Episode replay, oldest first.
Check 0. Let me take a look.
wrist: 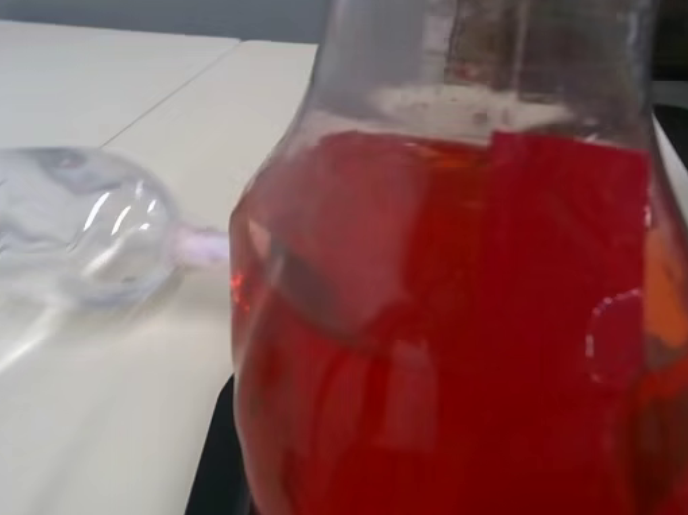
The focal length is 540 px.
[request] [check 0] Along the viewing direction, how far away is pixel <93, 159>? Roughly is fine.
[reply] 20 centimeters
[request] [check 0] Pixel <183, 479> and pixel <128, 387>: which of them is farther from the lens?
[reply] Pixel <128, 387>
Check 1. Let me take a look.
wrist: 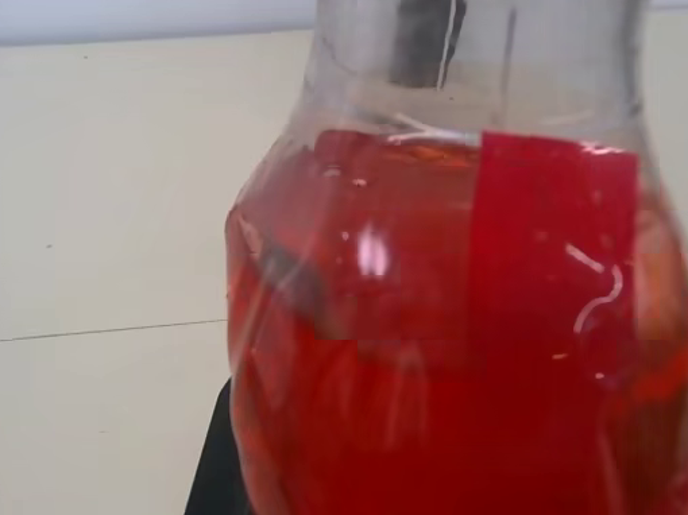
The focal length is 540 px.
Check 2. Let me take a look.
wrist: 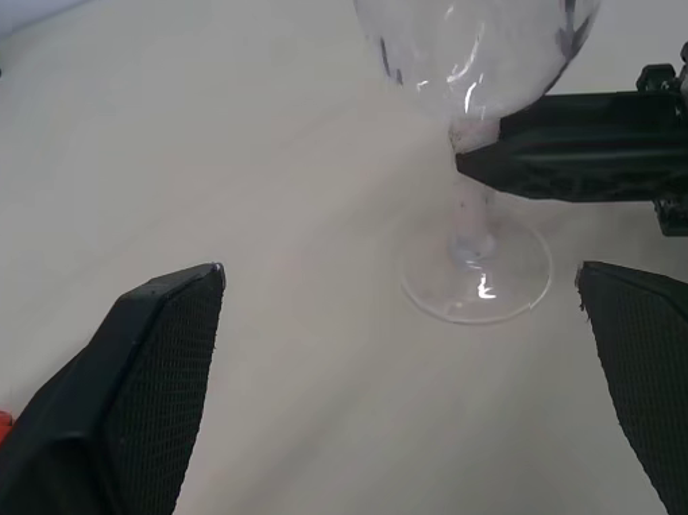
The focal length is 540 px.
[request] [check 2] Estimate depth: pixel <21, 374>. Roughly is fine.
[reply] 23 centimeters
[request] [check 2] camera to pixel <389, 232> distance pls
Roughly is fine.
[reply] 25 centimeters
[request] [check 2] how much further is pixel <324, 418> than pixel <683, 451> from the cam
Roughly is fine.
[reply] 13 centimeters
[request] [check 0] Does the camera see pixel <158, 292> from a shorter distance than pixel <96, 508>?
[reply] No
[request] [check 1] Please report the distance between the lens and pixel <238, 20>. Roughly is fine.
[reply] 46 centimeters
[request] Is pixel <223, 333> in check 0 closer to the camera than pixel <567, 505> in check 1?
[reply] No
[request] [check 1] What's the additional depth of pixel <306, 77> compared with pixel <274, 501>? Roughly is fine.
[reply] 29 centimeters
